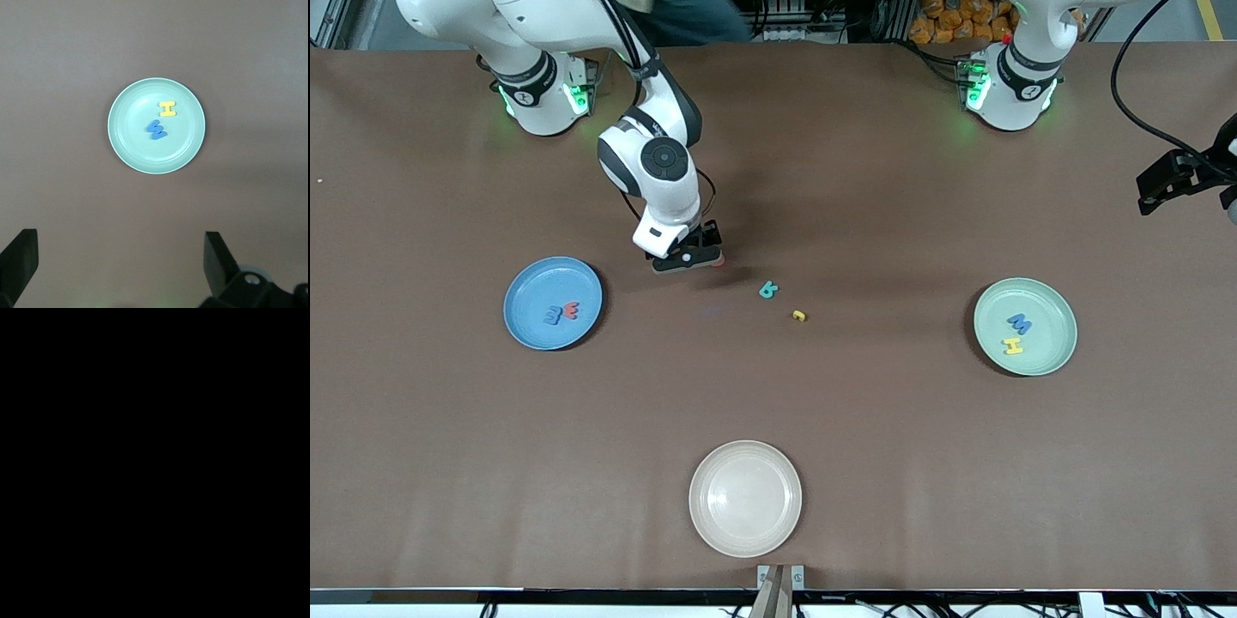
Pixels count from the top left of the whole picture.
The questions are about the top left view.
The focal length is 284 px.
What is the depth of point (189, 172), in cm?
61.6
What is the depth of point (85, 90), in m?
0.605
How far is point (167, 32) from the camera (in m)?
0.571
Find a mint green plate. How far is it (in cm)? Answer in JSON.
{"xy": [130, 146], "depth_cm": 60.9}
